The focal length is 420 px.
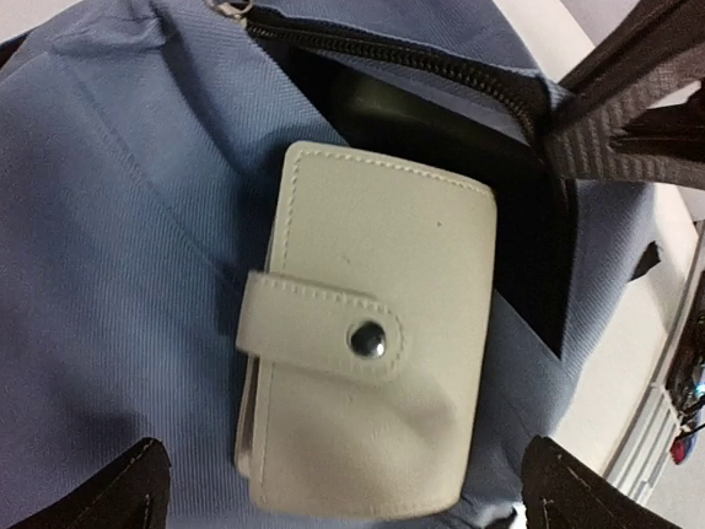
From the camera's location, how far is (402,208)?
109mm

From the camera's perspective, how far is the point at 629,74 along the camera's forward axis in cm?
7.2

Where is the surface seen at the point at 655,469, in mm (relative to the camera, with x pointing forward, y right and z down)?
(343, 336, 231)

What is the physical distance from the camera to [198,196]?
4.69 inches

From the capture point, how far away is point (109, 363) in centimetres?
10.4

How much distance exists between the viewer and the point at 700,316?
0.394 metres

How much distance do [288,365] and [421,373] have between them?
3.5 centimetres

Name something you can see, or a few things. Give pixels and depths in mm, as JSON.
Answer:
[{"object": "cream wallet", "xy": [361, 334], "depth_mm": 102}]

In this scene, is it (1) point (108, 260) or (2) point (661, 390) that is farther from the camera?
(2) point (661, 390)

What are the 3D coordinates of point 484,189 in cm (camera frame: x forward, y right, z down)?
(11.7, 3.9, -2.2)

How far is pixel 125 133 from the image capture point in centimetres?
10.8

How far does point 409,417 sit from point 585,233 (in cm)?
7.3

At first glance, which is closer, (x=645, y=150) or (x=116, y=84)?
(x=645, y=150)

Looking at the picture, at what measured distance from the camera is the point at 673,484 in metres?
0.361

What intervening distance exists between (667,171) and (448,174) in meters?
0.061

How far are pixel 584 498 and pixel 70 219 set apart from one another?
14.5 cm

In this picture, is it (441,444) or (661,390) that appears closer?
(441,444)

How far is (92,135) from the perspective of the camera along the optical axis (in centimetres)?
10.4
